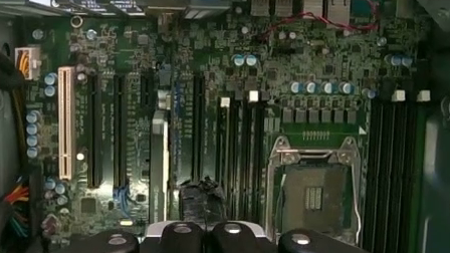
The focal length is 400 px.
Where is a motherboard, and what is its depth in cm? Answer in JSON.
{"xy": [249, 98], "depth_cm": 29.7}
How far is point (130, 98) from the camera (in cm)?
31.1
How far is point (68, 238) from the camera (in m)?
0.32
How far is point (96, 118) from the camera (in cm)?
31.1
